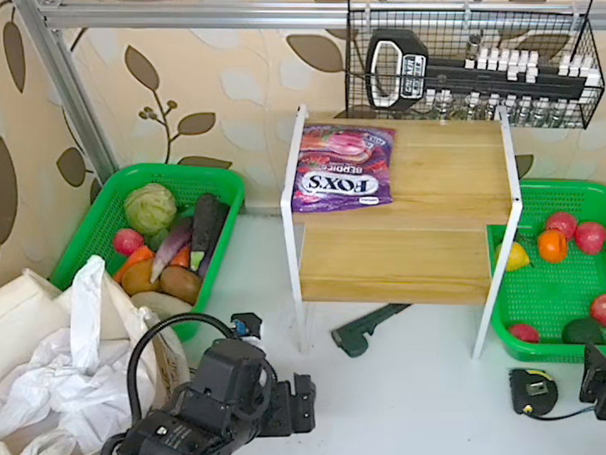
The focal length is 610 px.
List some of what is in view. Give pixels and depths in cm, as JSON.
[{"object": "white wooden two-tier shelf", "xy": [372, 211], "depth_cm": 76.4}, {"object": "green cabbage", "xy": [149, 208], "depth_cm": 112.5}, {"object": "purple Fox's candy bag", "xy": [330, 173], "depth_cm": 78.0}]
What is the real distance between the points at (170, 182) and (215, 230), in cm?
16.1
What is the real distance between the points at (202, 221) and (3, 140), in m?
0.328
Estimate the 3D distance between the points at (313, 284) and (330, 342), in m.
0.163
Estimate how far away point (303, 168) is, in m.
0.782
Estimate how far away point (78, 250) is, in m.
1.057
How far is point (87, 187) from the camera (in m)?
1.135
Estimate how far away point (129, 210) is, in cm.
113.8
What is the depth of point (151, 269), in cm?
104.4
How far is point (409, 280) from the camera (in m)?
0.910
